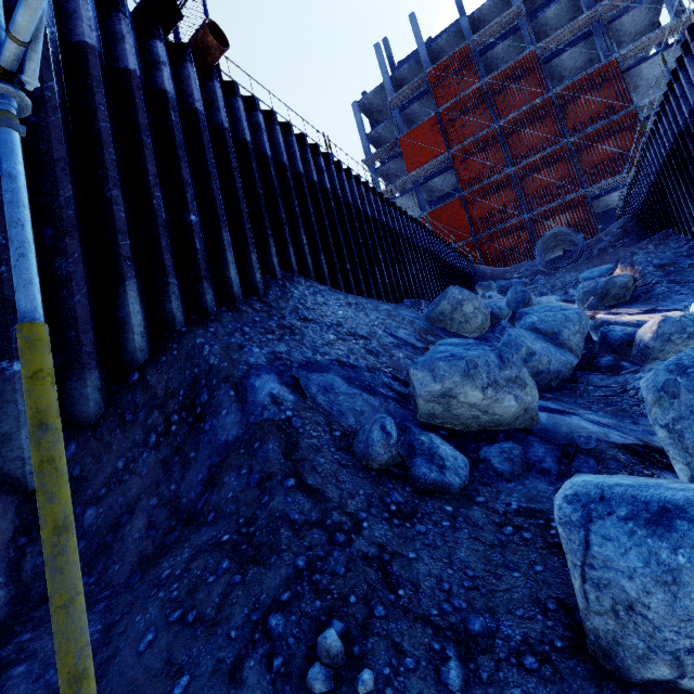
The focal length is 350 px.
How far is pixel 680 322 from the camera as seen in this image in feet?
16.7

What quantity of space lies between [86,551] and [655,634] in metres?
3.24

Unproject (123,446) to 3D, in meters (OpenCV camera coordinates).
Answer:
(-2.03, 0.90, 3.14)

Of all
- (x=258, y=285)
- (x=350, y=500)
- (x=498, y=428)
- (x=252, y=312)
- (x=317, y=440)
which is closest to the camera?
(x=350, y=500)

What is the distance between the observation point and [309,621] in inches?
63.6

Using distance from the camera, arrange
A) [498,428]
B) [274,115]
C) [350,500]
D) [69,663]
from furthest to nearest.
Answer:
[274,115] → [498,428] → [350,500] → [69,663]

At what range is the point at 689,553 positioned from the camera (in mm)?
1096

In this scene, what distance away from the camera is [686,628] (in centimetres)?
106

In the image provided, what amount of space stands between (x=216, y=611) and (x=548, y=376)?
15.9ft

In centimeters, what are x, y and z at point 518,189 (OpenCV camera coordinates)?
(1434, -1316, 2895)

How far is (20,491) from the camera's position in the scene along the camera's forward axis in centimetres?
278

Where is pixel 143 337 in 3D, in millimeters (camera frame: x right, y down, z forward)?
(-2267, -103, 3869)

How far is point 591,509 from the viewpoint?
54.5 inches

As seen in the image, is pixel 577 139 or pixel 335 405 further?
pixel 577 139

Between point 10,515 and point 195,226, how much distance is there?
3747 mm

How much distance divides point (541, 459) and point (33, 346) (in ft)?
10.5

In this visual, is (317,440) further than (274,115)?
No

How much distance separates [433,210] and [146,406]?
31.9 m

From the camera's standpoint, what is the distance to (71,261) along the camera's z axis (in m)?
3.48

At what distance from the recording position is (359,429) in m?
3.12

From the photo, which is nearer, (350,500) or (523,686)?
(523,686)

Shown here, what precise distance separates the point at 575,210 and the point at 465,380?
1153 inches

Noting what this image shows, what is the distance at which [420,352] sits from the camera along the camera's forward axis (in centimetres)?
506
